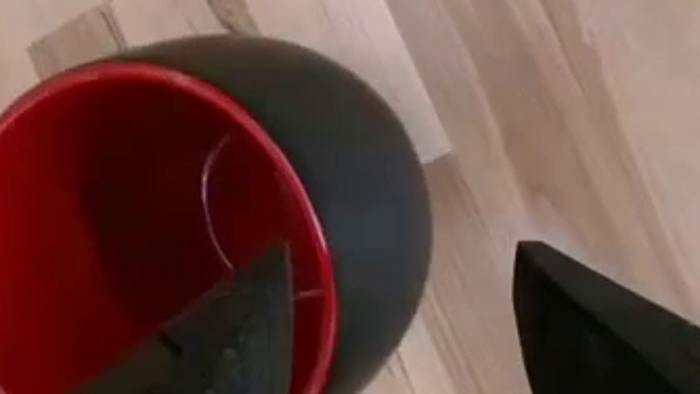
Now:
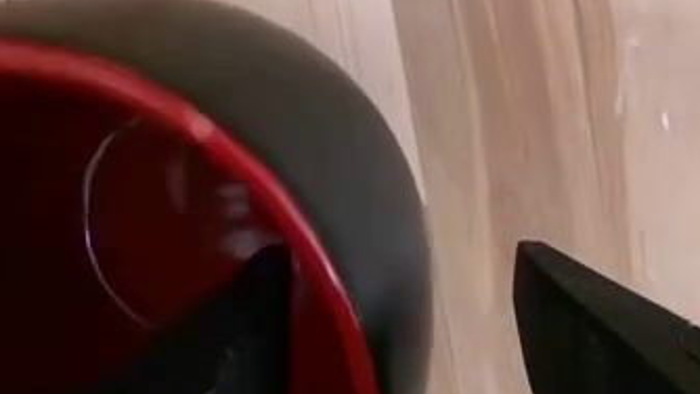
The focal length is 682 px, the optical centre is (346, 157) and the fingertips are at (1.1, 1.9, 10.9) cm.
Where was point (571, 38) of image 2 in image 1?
out of view
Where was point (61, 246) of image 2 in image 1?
[193, 243]
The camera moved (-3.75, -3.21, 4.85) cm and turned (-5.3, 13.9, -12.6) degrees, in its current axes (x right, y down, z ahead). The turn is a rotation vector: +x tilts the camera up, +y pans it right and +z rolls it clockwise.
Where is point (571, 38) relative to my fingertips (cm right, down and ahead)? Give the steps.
Same point in image 1: out of view, so can't triangulate
Estimated depth ≈ 16.9 cm
Right of the camera = (x - centre x) · depth / focal length = (571 - 346) · 16.9 / 682 = 5.6 cm
Down from the camera = (y - centre y) · depth / focal length = (38 - 157) · 16.9 / 682 = -2.9 cm
Offset = (right, down, depth) - fingertips = (5.6, -2.9, 16.9) - (1.1, 1.9, 10.9) = (4.5, -4.8, 6.0) cm
Between the fingers? no
